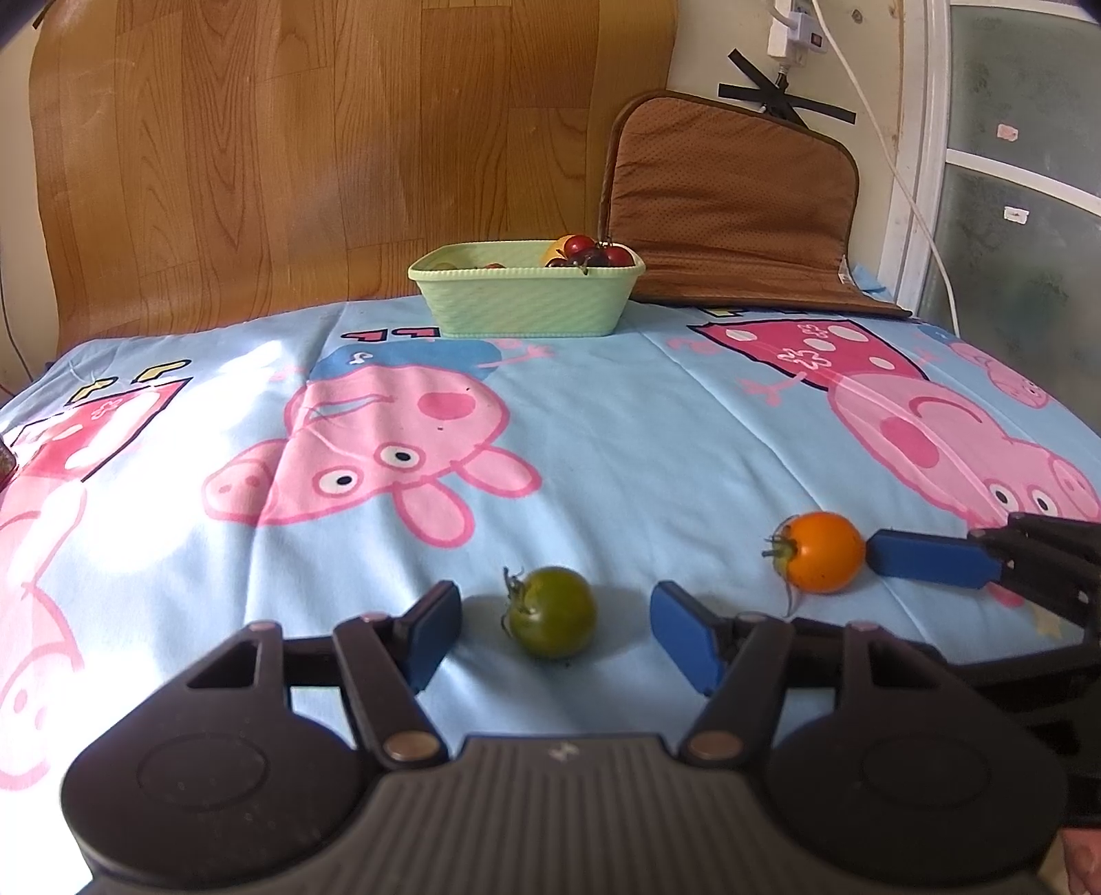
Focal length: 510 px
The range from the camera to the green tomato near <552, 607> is 14.0 centimeters.
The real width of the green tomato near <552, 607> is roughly 2.6 centimeters.
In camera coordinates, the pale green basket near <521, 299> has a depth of 33.7 centimeters.
